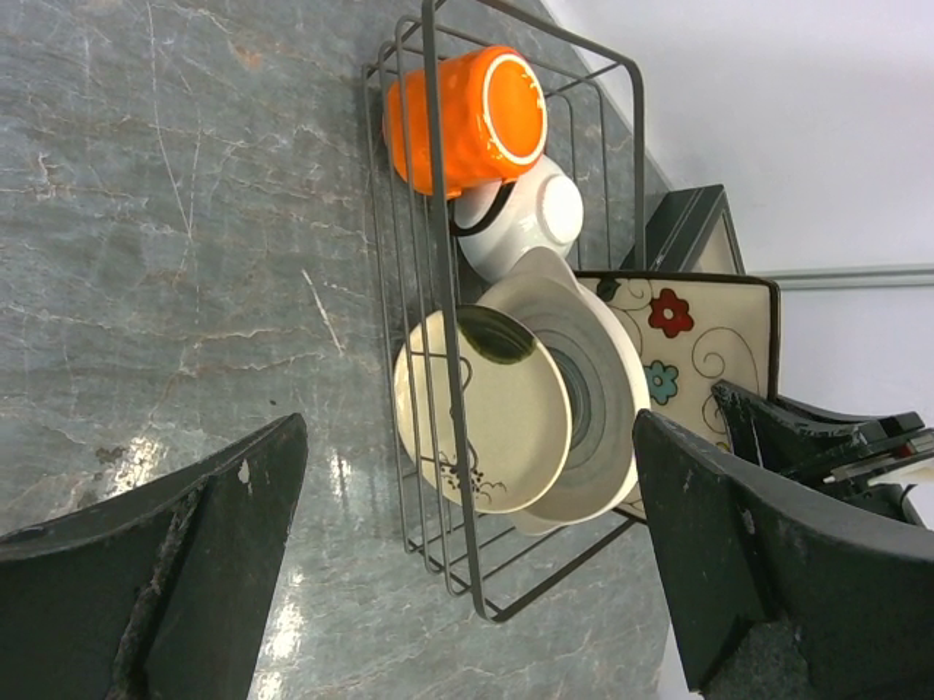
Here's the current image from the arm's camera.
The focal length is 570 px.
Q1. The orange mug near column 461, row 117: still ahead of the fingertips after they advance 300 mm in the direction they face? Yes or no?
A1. no

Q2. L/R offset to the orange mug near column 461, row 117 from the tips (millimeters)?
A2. 6 mm to the left

